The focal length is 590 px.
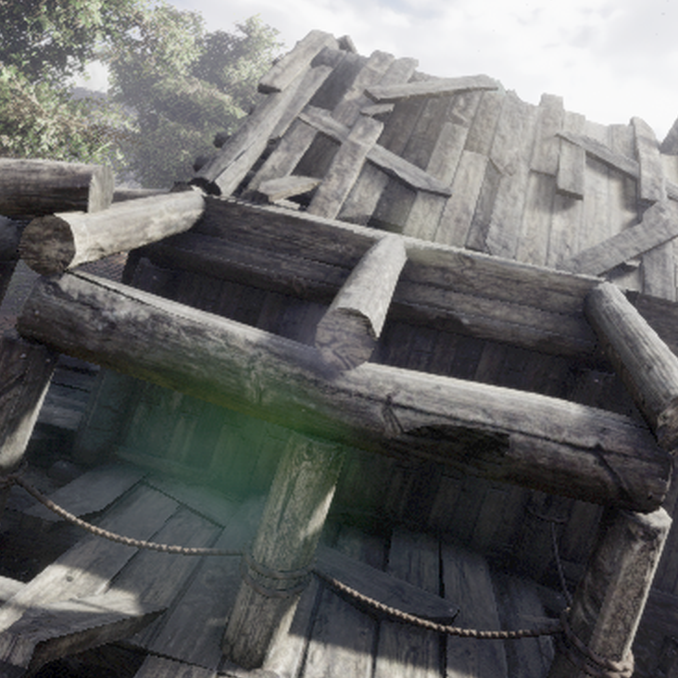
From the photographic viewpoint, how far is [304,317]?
6357 millimetres

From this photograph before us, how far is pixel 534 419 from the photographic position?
3905mm

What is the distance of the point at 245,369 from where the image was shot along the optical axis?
13.6 feet

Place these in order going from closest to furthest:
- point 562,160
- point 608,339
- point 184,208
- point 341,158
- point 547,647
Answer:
point 608,339 → point 547,647 → point 184,208 → point 341,158 → point 562,160

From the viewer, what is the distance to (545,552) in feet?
20.3

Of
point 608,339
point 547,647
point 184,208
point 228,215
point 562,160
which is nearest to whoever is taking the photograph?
point 608,339

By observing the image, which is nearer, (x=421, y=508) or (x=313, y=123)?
(x=421, y=508)

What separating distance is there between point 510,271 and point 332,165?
9.60ft

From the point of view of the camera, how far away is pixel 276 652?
453cm

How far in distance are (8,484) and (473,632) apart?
3.52 m

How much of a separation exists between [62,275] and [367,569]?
3648 millimetres

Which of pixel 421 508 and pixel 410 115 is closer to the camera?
pixel 421 508

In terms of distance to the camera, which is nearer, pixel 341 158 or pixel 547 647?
pixel 547 647

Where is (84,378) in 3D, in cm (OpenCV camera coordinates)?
(-367, 52, 905)

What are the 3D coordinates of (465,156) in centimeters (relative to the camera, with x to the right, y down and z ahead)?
(181, -261, 806)

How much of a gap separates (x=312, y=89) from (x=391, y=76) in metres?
1.44

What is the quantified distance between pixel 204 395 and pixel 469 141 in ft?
19.7

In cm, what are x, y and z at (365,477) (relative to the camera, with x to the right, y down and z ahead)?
(31, 142, 647)

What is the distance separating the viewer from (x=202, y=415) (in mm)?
6689

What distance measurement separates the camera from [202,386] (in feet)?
13.8

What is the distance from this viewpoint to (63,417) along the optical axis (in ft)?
24.3

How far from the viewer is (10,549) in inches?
218

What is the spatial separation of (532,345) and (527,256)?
1577mm
